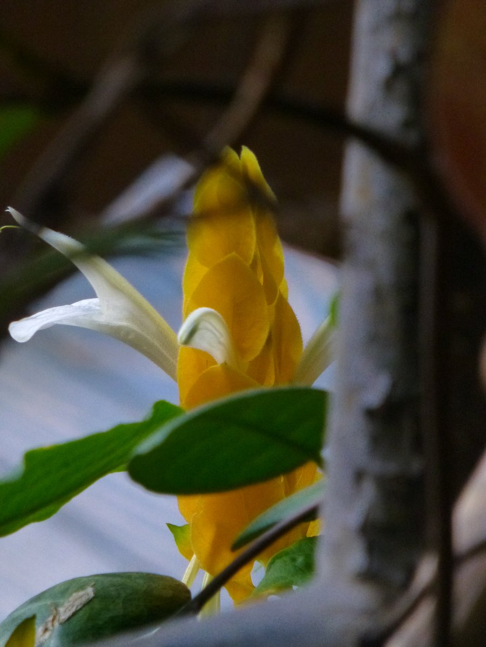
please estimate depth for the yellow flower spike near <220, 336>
Measured from the camera, the yellow flower spike near <220, 336> is 215 millimetres away.

